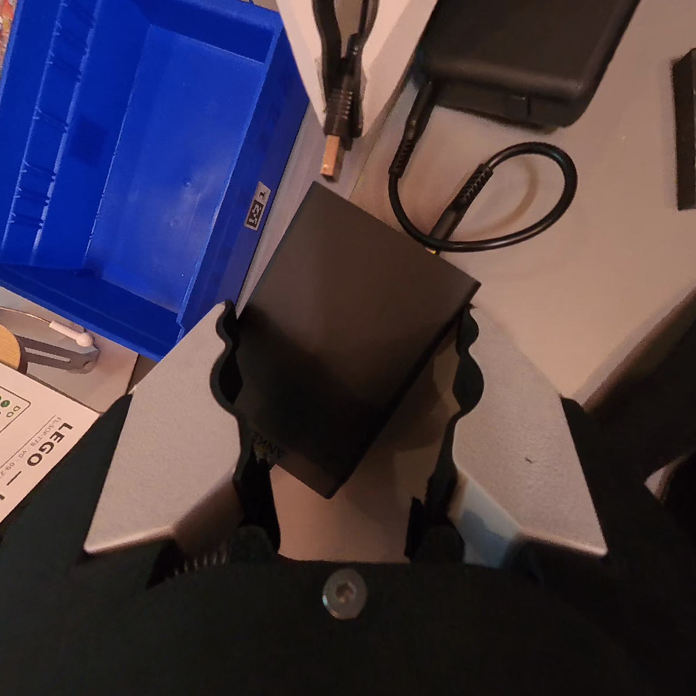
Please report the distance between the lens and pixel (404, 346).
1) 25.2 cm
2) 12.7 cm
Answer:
2) 12.7 cm
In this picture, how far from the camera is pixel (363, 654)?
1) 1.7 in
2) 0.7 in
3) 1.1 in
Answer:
1) 1.7 in
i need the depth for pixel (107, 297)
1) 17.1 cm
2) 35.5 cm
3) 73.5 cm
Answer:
2) 35.5 cm
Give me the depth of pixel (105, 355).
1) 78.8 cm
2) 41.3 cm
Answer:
2) 41.3 cm
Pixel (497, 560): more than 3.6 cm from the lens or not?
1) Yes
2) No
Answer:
1) Yes
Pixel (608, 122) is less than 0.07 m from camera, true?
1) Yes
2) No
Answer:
2) No
